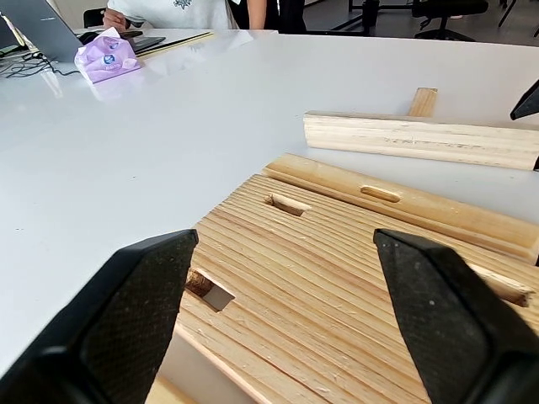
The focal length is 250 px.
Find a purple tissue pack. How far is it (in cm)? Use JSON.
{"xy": [107, 58], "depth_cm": 56.9}
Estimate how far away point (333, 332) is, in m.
0.13
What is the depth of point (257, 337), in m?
0.13
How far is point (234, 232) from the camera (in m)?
0.18
